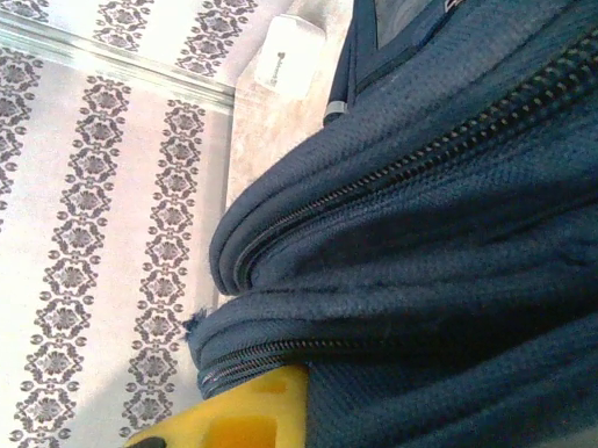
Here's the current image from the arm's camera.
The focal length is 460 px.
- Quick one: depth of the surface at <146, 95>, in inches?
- approximately 31.3 inches
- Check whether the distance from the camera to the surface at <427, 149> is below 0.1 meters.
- yes
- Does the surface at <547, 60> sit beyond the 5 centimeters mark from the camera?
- yes
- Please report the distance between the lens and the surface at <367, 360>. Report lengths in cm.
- approximately 7.9 centimeters
